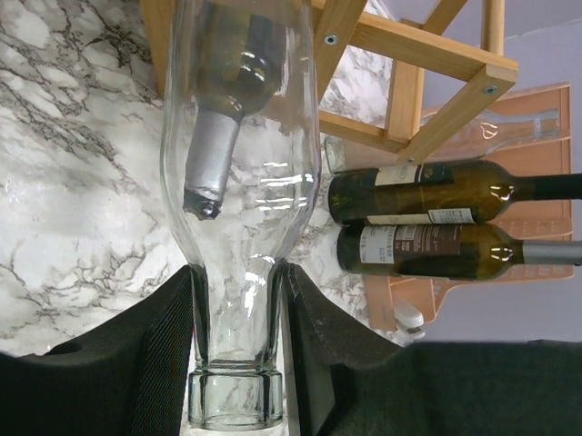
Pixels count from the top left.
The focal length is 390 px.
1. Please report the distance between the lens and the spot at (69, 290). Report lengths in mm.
247
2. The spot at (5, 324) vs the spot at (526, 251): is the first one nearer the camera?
Yes.
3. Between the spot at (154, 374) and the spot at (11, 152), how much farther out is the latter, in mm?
142
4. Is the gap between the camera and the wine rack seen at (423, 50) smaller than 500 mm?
Yes.
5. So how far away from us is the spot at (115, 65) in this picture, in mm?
281
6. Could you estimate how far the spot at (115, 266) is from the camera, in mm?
277
